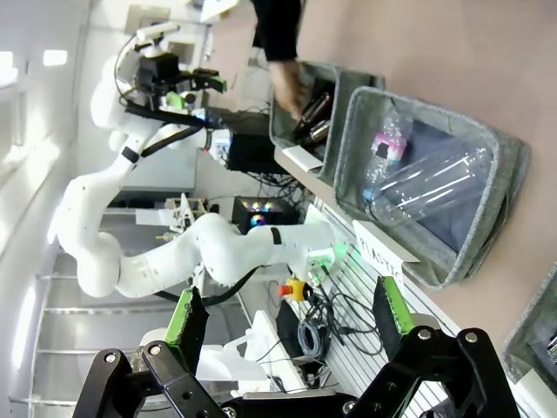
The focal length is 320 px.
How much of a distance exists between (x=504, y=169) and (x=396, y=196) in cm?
25.2

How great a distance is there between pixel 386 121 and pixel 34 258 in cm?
451.4

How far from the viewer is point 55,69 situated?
11.020ft

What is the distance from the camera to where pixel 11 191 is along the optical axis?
113.72 inches

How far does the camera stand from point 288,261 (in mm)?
933

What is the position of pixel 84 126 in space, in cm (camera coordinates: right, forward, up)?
(-337.7, 463.8, 154.3)

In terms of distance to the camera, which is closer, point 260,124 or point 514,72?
point 514,72

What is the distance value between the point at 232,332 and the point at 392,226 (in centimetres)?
353.4

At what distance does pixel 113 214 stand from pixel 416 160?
5.575 m

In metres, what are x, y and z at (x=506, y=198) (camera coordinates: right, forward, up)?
(0.298, 0.339, 0.021)

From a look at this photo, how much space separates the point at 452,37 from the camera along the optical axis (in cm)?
40.3

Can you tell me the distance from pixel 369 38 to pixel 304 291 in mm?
802

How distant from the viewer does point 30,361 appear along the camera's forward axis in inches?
90.91

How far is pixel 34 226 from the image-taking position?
11.303ft

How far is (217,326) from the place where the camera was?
370.4cm

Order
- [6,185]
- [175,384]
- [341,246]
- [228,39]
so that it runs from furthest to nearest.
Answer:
1. [6,185]
2. [228,39]
3. [341,246]
4. [175,384]

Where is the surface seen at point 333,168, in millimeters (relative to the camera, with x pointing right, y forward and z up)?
(109, 618, 93)

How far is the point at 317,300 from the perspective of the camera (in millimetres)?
1013

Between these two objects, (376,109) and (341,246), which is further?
(341,246)

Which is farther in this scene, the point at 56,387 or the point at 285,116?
the point at 56,387

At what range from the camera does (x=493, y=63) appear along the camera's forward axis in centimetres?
34.4

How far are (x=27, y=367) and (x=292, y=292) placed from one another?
124.38 inches

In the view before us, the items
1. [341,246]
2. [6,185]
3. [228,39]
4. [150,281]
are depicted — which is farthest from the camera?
[6,185]
